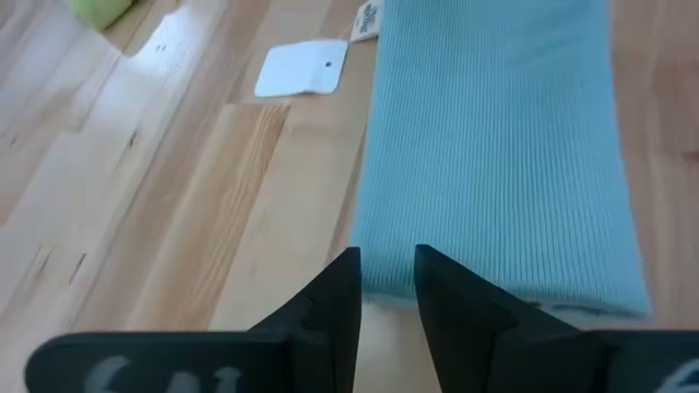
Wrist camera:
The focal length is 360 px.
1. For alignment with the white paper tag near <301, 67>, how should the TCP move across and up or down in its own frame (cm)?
Left 3.8 centimetres and up 5.8 centimetres.
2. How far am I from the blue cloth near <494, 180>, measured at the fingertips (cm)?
5.3 centimetres.
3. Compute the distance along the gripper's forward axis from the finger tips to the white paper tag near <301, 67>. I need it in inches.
4.2 inches.
